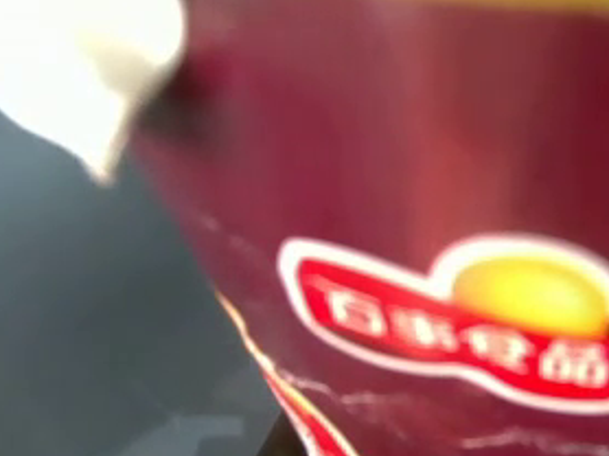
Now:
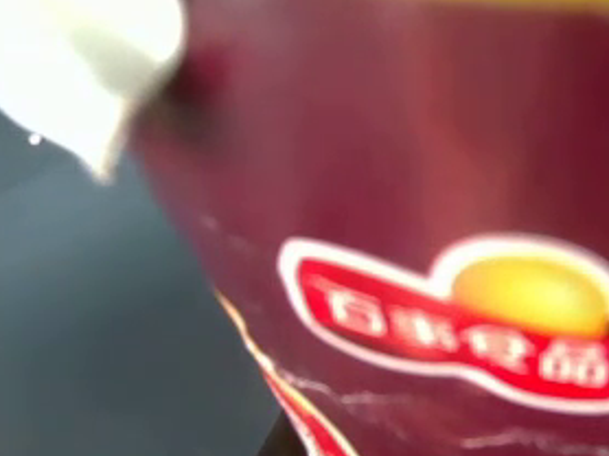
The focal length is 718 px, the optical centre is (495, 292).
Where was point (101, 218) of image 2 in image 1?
[31, 156]
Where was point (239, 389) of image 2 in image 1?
[177, 325]
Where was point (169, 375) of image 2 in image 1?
[104, 313]
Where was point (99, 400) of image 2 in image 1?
[30, 339]
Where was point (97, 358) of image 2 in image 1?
[27, 297]
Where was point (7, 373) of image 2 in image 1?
out of view
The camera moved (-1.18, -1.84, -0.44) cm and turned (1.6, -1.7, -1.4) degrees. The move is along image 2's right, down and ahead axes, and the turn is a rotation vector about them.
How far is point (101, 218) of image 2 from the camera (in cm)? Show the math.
Same point in image 1: (31, 156)
Lens distortion: too large to triangulate
Estimated depth ≈ 27.5 cm
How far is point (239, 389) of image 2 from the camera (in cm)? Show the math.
Same point in image 1: (177, 325)
Lens distortion: small
With the camera's turn undone = (177, 325) rotated by (-1.6, 1.7, 1.4) degrees = (201, 337)
Shift in y = 337 − 389 = -52 px
Pixels from centre = 337 − 292 = 45 px
Depth = (focal length × move down − pixels from centre × move ahead) / shift = (718 × (-1.84) − 45 × (-0.44)) / (-52) = (-1321.12 − (-19.8)) / (-52) = -1301.32 / (-52) = 25.0 cm
